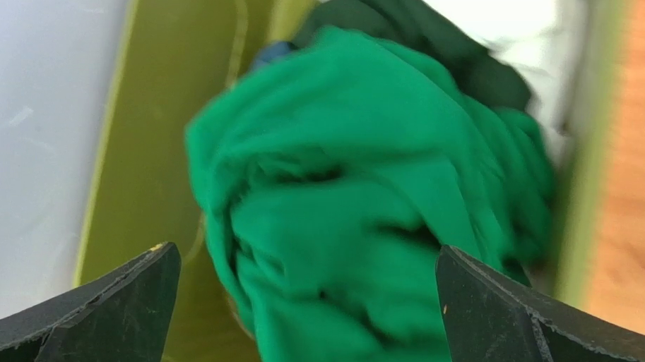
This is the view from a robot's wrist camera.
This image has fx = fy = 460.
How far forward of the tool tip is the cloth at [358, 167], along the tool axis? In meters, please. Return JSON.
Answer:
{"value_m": 0.06}
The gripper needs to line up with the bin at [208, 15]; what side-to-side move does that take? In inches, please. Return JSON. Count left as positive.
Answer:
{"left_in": 3}
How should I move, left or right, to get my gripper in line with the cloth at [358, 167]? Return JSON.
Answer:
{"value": "right"}
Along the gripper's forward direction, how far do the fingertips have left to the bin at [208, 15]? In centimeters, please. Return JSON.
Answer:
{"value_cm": 26}
